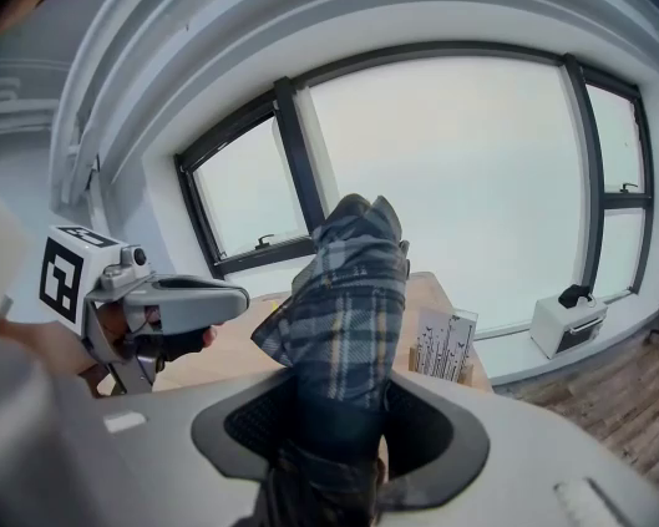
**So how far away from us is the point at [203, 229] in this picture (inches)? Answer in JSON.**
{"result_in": 46.8}

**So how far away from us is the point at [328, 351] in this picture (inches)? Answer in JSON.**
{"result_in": 3.2}

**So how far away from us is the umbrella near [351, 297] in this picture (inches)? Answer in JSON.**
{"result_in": 3.5}

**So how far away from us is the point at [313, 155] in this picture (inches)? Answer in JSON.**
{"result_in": 34.3}

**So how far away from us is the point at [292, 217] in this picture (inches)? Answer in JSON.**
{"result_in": 41.9}

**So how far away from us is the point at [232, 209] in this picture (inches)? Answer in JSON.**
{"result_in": 45.4}

